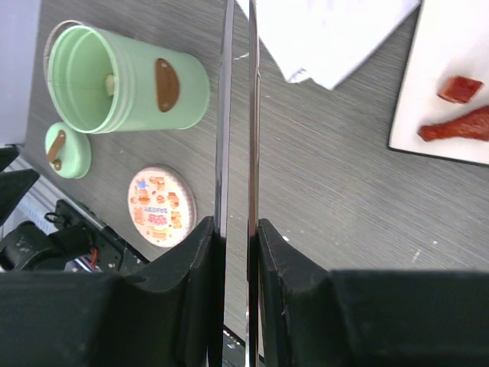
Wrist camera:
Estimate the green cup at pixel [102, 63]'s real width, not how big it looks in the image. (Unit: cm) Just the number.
9.8
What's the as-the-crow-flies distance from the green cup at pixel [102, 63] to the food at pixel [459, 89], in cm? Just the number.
37.5
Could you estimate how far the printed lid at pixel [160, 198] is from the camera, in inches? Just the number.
18.6
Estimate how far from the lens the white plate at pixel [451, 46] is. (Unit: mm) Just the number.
270
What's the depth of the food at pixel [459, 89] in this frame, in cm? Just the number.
25.1
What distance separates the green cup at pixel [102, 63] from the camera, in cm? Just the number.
36.1
